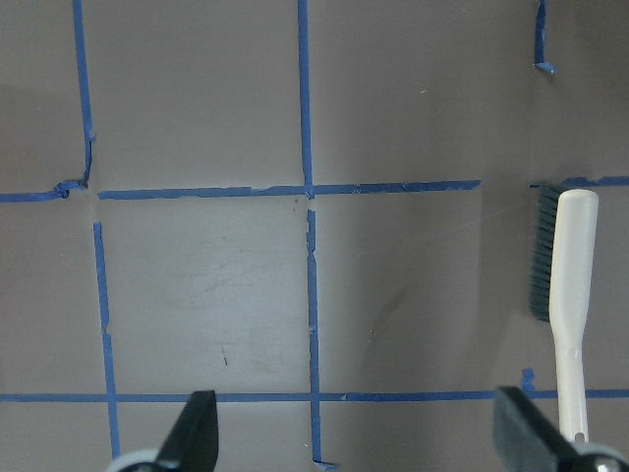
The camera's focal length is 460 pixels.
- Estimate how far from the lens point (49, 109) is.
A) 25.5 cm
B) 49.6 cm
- B
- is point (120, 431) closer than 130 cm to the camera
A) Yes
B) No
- A
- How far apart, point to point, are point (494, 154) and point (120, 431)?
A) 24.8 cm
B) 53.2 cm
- B
